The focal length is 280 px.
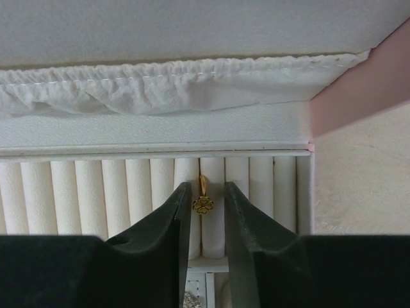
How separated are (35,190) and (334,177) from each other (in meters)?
0.206

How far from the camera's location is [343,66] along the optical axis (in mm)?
88

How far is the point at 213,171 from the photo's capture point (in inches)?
5.88

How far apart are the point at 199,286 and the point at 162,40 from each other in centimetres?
12.5

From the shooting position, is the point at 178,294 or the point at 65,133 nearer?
the point at 178,294

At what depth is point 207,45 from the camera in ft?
0.260

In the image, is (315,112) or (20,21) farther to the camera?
(315,112)

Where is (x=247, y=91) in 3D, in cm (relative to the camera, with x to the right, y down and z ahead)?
(1.7, -2.5, 11.0)

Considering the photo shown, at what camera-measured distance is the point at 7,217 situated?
5.99 inches

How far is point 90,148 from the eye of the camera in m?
0.138

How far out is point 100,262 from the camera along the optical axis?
39 millimetres

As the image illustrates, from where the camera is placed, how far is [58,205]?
0.152 metres

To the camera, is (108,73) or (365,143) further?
(365,143)

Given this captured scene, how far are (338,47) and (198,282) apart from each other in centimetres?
12.8

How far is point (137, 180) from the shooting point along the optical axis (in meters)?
0.150

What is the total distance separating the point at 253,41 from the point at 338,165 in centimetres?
17.2

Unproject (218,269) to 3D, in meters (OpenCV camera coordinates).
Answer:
(0.007, 0.061, 0.146)

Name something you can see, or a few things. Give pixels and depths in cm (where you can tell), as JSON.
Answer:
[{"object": "gold clover ring", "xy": [202, 204]}, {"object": "box lid", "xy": [190, 38], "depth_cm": 7.6}]
